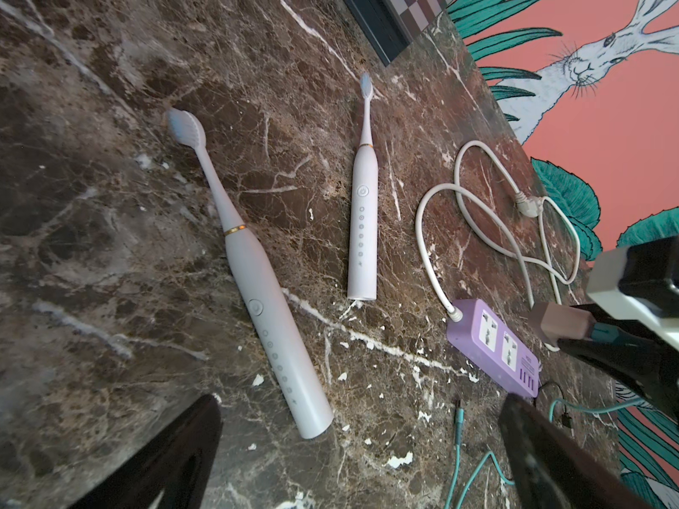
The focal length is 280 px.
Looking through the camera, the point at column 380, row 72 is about 325 millimetres away.
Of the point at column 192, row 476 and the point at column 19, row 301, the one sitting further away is the point at column 19, row 301.
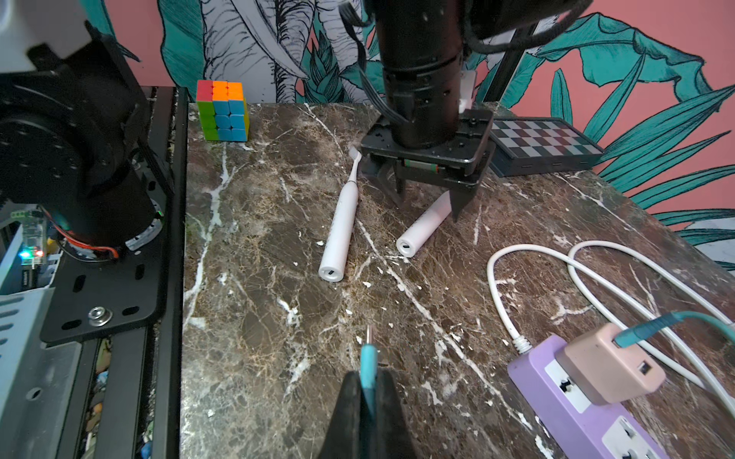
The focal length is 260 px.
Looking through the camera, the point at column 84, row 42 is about 160 millimetres away.
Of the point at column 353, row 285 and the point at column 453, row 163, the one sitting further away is the point at column 353, row 285.
